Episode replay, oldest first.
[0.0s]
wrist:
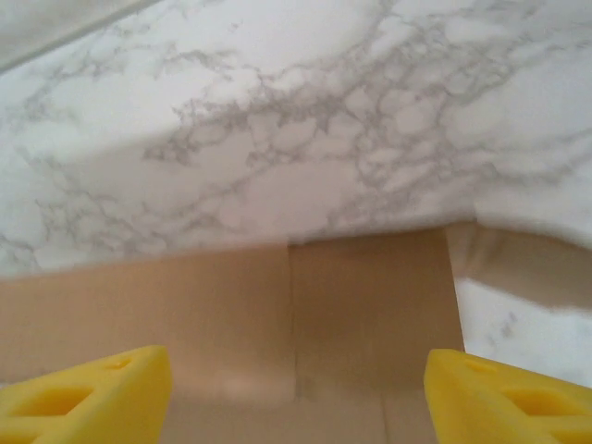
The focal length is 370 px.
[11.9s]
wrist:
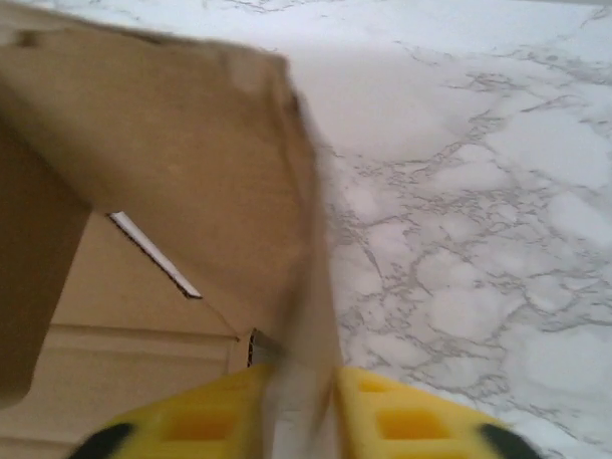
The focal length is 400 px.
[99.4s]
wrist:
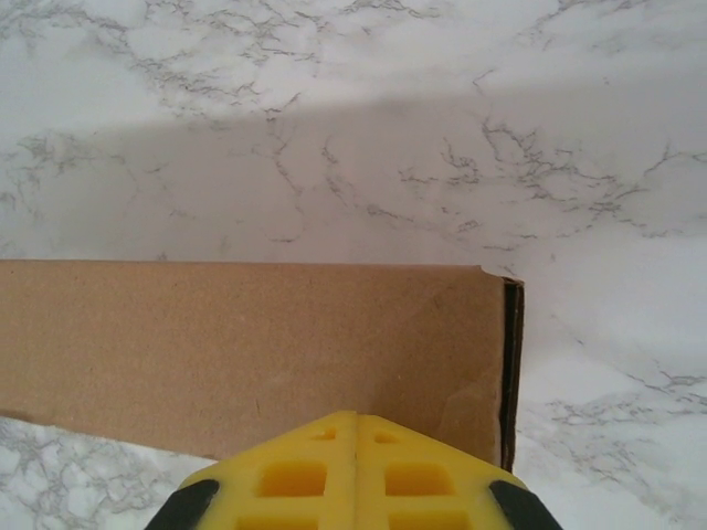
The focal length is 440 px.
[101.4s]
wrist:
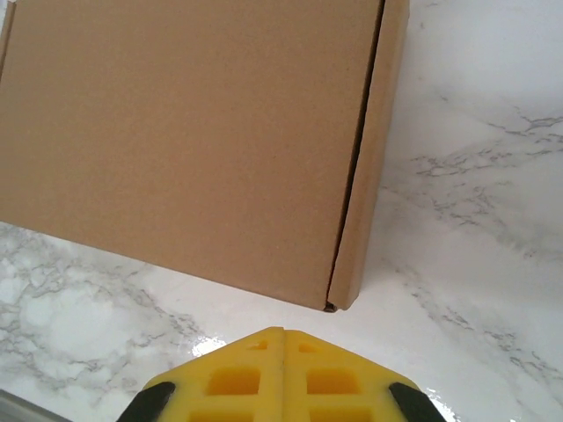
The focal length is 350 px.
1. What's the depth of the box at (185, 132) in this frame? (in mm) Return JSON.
{"value_mm": 184}
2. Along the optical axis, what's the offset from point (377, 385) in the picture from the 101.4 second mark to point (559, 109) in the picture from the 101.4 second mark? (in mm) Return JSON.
{"value_mm": 108}
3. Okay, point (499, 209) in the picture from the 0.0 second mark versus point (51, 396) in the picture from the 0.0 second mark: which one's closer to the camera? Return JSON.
{"value": "point (51, 396) in the picture from the 0.0 second mark"}
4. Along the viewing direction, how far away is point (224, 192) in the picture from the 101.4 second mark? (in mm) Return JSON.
{"value_mm": 172}
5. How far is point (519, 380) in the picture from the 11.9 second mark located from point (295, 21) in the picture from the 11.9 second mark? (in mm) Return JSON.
{"value_mm": 239}
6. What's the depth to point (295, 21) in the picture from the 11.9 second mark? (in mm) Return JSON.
{"value_mm": 257}
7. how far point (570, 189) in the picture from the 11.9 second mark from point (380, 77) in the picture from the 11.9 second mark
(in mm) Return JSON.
{"value_mm": 116}
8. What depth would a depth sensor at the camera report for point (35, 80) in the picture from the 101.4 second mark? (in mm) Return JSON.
{"value_mm": 233}
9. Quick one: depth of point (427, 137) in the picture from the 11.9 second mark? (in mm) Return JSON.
{"value_mm": 211}
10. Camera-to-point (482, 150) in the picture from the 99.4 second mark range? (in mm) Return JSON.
{"value_mm": 253}
